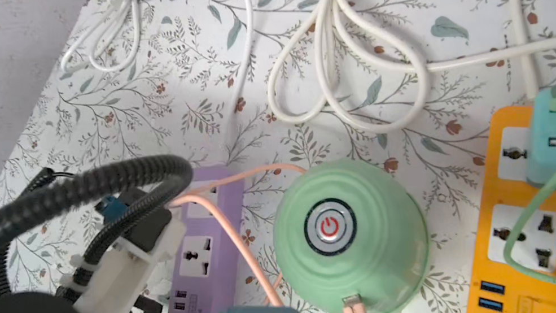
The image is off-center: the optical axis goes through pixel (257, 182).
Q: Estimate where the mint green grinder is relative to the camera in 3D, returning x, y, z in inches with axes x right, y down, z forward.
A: 1.9, 1.1, 7.8
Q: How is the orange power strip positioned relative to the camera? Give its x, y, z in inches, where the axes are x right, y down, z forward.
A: 6.0, 2.9, 8.8
